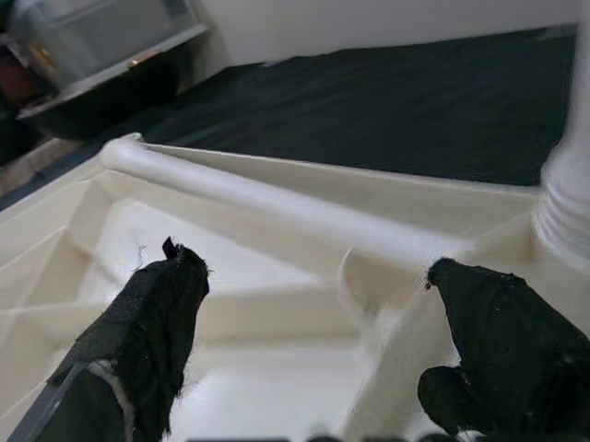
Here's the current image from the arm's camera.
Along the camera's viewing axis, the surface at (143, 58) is 0.637 metres out.
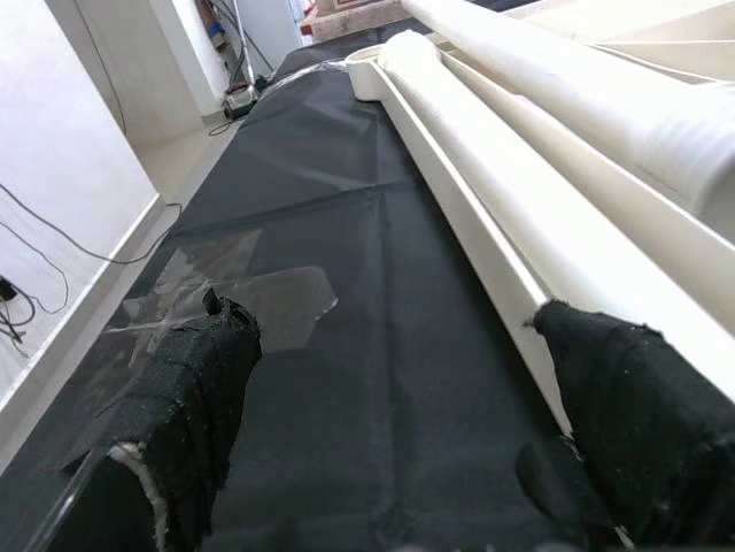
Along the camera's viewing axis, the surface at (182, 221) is 0.313 metres out.
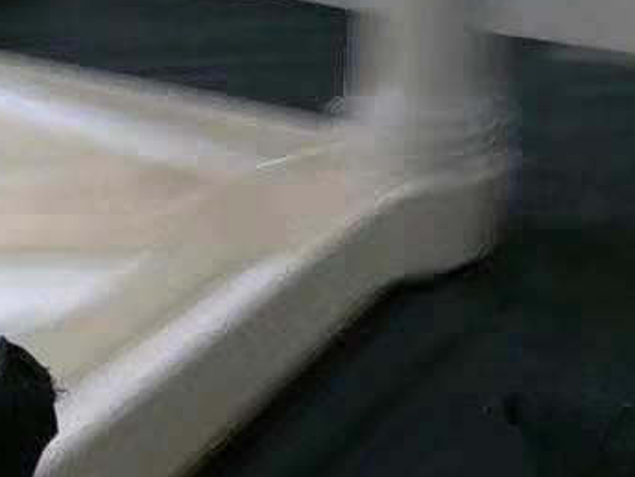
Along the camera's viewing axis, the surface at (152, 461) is 0.180 metres out.
